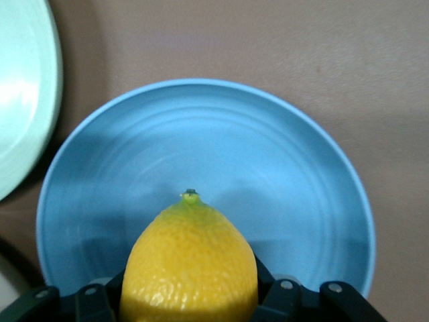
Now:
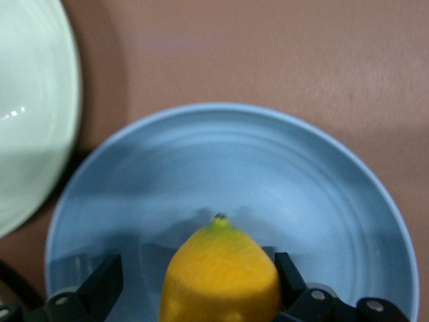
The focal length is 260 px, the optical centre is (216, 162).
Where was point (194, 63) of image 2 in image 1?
[169, 41]
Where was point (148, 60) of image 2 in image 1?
[124, 38]
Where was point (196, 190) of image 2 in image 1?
[176, 164]
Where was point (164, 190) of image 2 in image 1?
[146, 165]
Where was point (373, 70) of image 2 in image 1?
[339, 45]
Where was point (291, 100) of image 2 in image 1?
[264, 75]
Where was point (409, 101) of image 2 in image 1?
[371, 74]
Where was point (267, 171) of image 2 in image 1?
[241, 143]
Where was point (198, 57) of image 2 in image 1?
[173, 35]
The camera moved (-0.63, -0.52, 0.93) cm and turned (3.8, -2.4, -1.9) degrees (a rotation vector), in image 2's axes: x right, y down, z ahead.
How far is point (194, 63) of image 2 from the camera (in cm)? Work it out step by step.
In image 1: (169, 41)
Lens distortion: small
With the camera's turn undone = (169, 41) rotated by (-3.8, 2.4, 1.9) degrees = (185, 61)
Parallax in x = 185 - 194 = -9 px, too small to triangulate
Depth ≈ 15.1 cm
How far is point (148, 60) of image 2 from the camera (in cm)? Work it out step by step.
In image 1: (124, 38)
Lens distortion: small
With the camera's turn undone = (124, 38) rotated by (-3.8, 2.4, 1.9) degrees = (142, 57)
Parallax in x = 142 - 148 = -6 px, too small to triangulate
Depth ≈ 15.3 cm
